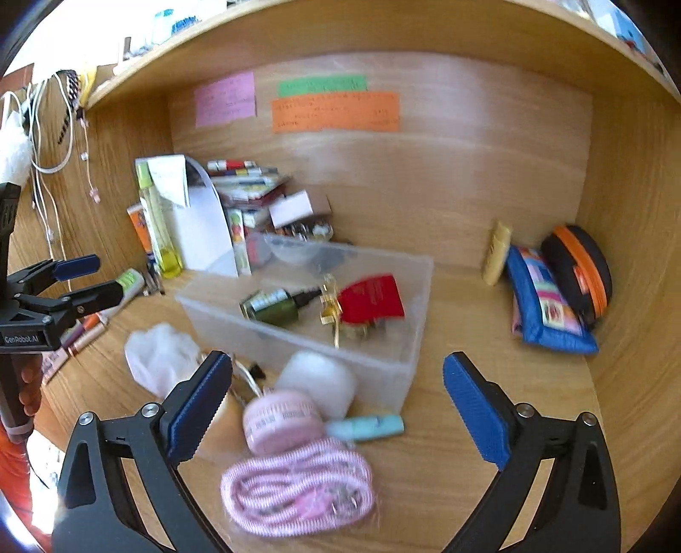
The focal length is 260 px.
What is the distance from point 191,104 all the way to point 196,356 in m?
0.486

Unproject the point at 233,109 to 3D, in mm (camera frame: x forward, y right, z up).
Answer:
(370, -184, 310)

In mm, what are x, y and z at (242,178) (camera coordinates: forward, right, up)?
(382, -151, 169)

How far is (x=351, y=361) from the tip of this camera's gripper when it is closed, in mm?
69

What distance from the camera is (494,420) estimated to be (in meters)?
0.061

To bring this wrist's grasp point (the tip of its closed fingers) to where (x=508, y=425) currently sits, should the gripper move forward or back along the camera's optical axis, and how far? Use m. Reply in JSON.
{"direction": "back", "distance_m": 0.073}

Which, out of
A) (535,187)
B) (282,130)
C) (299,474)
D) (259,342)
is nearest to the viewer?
(299,474)

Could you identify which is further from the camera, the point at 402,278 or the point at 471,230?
the point at 471,230

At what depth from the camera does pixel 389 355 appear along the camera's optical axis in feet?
0.899

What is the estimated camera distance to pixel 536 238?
339 mm

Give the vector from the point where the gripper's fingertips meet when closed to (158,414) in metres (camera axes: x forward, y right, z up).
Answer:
(-0.069, -0.056, -0.004)

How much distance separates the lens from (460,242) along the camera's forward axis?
39.6 centimetres

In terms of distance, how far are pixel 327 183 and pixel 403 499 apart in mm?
431

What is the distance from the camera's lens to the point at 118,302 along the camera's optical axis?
142 mm

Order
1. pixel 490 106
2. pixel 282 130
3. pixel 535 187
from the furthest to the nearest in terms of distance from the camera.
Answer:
1. pixel 282 130
2. pixel 535 187
3. pixel 490 106

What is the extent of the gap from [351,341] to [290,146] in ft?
1.060

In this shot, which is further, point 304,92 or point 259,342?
point 304,92

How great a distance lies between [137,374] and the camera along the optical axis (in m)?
0.178

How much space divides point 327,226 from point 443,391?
11.72 inches

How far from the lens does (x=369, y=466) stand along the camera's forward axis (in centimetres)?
16.2

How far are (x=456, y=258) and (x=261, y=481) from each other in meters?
0.417

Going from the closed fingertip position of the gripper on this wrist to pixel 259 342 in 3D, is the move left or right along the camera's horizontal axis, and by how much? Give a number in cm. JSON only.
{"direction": "left", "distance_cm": 7.3}

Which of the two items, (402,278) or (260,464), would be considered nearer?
(260,464)

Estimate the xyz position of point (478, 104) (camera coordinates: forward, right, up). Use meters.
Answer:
(0.266, 0.199, 0.252)

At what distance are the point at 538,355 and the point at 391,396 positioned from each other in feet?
0.700

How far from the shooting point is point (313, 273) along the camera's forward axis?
0.383 meters

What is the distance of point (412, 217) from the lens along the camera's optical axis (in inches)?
15.77
